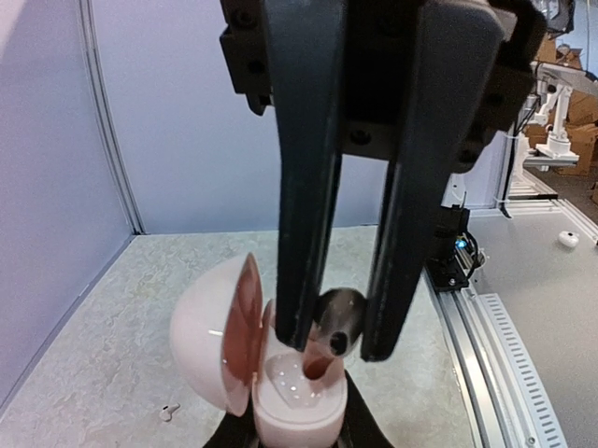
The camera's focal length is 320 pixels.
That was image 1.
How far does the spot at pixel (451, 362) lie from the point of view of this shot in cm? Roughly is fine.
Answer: 38
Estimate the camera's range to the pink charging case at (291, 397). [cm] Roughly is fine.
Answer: 6
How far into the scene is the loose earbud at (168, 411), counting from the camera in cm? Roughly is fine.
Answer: 36
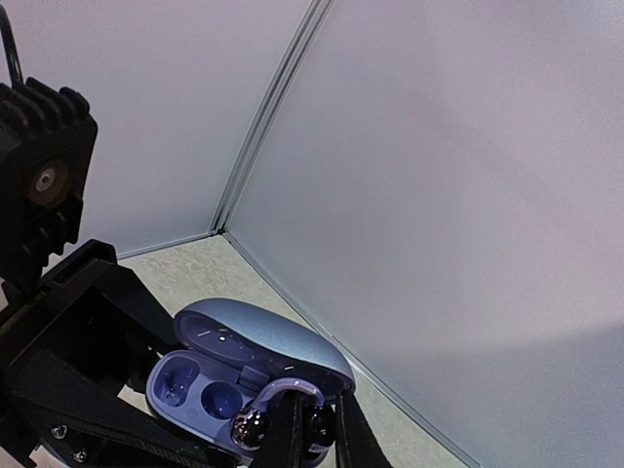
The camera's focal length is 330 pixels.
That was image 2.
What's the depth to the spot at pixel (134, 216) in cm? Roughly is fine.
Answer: 62
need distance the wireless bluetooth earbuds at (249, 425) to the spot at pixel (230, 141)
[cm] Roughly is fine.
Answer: 70
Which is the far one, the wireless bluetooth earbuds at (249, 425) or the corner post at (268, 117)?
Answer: corner post
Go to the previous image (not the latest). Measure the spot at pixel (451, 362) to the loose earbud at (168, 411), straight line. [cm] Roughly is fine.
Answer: 40
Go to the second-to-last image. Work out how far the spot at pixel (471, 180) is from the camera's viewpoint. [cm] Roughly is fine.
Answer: 72
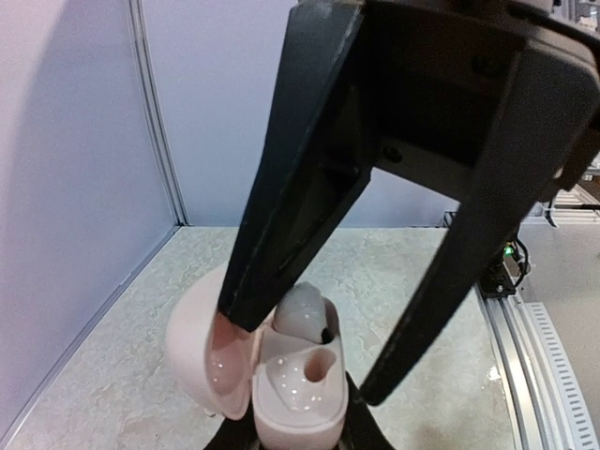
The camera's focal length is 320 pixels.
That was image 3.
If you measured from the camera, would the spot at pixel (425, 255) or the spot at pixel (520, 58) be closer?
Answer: spot at pixel (520, 58)
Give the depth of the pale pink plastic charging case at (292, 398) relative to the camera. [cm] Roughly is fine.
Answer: 6
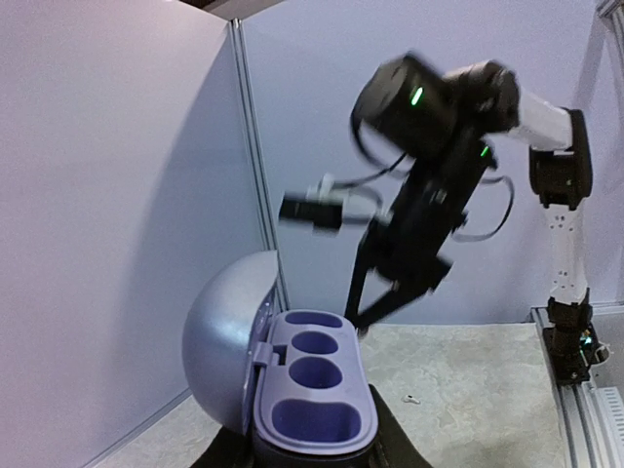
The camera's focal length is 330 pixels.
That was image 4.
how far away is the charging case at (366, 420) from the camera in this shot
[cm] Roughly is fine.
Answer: 6
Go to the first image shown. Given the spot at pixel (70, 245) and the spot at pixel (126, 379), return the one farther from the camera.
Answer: spot at pixel (70, 245)
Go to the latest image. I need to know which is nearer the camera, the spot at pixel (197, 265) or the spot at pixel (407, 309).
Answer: spot at pixel (197, 265)
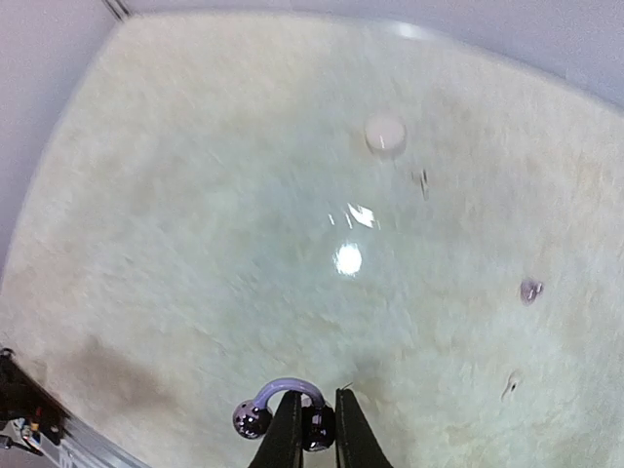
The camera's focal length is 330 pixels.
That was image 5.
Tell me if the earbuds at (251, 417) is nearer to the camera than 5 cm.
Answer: No.
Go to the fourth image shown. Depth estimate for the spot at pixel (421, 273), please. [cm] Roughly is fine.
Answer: 25
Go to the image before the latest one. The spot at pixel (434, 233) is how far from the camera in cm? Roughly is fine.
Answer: 25
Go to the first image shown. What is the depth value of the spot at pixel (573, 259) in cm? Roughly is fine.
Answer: 51
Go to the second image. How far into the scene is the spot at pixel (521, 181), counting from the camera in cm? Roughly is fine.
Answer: 47
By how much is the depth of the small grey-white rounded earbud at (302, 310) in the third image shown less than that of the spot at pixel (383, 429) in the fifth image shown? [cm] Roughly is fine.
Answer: 24
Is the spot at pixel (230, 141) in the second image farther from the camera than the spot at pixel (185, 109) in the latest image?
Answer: Yes.
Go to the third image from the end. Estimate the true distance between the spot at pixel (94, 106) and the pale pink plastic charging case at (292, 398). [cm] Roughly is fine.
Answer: 72
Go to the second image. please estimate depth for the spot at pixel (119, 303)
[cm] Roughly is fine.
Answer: 11
